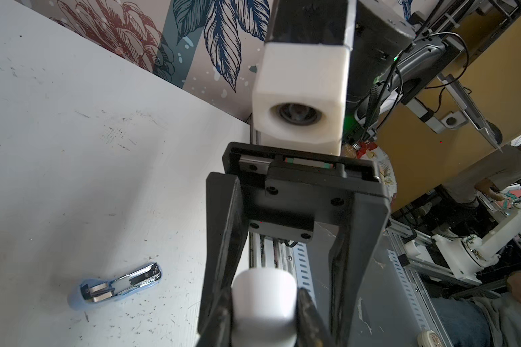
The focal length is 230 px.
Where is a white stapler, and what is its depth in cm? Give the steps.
Pixel: (263, 303)
Edges: (233, 321), (295, 321)
Span in the image = 295 - 233 = 62 px
Physical span ≈ 2.1 cm
Distance = focal length * physical span / span in the image = 230 * 2.1 / 62 = 7.8 cm
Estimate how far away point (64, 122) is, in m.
0.37
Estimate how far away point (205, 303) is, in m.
0.12
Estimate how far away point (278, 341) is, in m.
0.07
